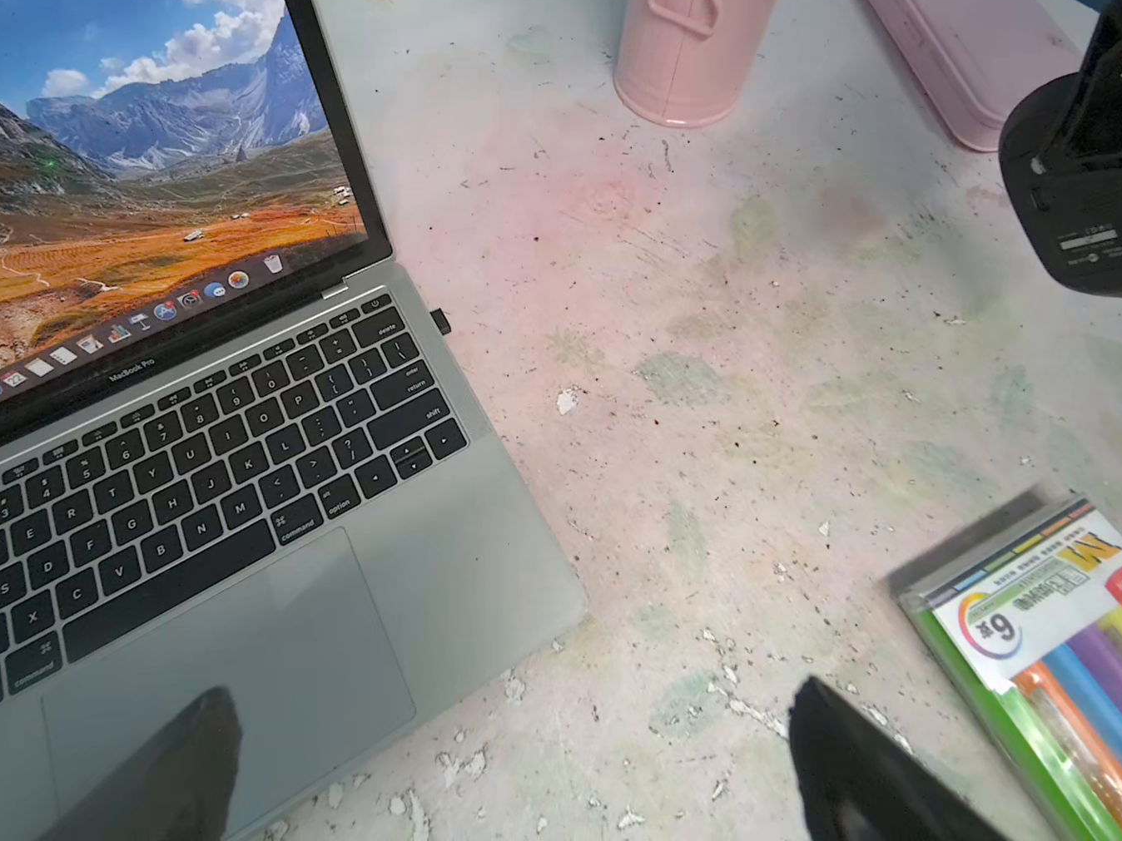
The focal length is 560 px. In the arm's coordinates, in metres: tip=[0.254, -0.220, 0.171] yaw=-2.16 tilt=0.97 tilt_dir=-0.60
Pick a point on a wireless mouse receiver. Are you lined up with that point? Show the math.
Wireless mouse receiver: at (437, 320)
Going straight down, the gripper lands at: (506, 701)
Offset right in the picture ≈ -0.040 m
Offset up in the picture ≈ 0.174 m
Picture right, in the arm's axes = (cos(yaw), sin(yaw)) = (cos(-2.16), sin(-2.16)) = (-0.556, -0.831)
Picture up, in the arm's axes = (-sin(yaw), cos(yaw)) = (0.831, -0.556)
Move = offset right * picture right + offset up * picture up = -0.040 * (-0.556, -0.831) + 0.174 * (0.831, -0.556) = (0.167, -0.064) m
New position = tip + move = (0.254, -0.220) + (0.167, -0.064) = (0.421, -0.284) m
Distance to move = sqrt(0.167^2 + (-0.064)^2) = 0.179 m
Lined up (within 0.02 m)? 0.179 >= 0.02, so no
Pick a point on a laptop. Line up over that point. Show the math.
Laptop: at (468, 578)
Going straight down, the gripper lands at: (506, 701)
Offset right in the picture ≈ -0.017 m
Offset up in the picture ≈ 0.045 m
Picture right, in the arm's axes = (cos(yaw), sin(yaw)) = (cos(-2.16), sin(-2.16)) = (-0.556, -0.831)
Picture up, in the arm's axes = (-sin(yaw), cos(yaw)) = (0.831, -0.556)
Move = offset right * picture right + offset up * picture up = -0.017 * (-0.556, -0.831) + 0.045 * (0.831, -0.556) = (0.047, -0.011) m
New position = tip + move = (0.254, -0.220) + (0.047, -0.011) = (0.301, -0.231) m
Distance to move = sqrt(0.047^2 + (-0.011)^2) = 0.048 m
Lined up before moving (within 0.02 m)? 0.048 >= 0.02, so no
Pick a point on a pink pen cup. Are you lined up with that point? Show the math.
Pink pen cup: at (707, 17)
Going straight down, the gripper lands at: (506, 701)
Offset right in the picture ≈ 0.112 m
Offset up in the picture ≈ 0.319 m
Picture right, in the arm's axes = (cos(yaw), sin(yaw)) = (cos(-2.16), sin(-2.16)) = (-0.556, -0.831)
Picture up, in the arm's axes = (-sin(yaw), cos(yaw)) = (0.831, -0.556)
Move = offset right * picture right + offset up * picture up = 0.112 * (-0.556, -0.831) + 0.319 * (0.831, -0.556) = (0.203, -0.270) m
New position = tip + move = (0.254, -0.220) + (0.203, -0.270) = (0.457, -0.490) m
Distance to move = sqrt(0.203^2 + (-0.270)^2) = 0.338 m
Lined up (within 0.02 m)? 0.338 >= 0.02, so no
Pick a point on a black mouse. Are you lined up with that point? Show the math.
Black mouse: at (1114, 232)
Going straight down, the gripper lands at: (506, 701)
Offset right in the picture ≈ 0.237 m
Offset up in the picture ≈ 0.150 m
Picture right, in the arm's axes = (cos(yaw), sin(yaw)) = (cos(-2.16), sin(-2.16)) = (-0.556, -0.831)
Picture up, in the arm's axes = (-sin(yaw), cos(yaw)) = (0.831, -0.556)
Move = offset right * picture right + offset up * picture up = 0.237 * (-0.556, -0.831) + 0.150 * (0.831, -0.556) = (-0.007, -0.280) m
New position = tip + move = (0.254, -0.220) + (-0.007, -0.280) = (0.247, -0.500) m
Distance to move = sqrt((-0.007)^2 + (-0.280)^2) = 0.280 m
Lined up (within 0.02 m)? 0.280 >= 0.02, so no
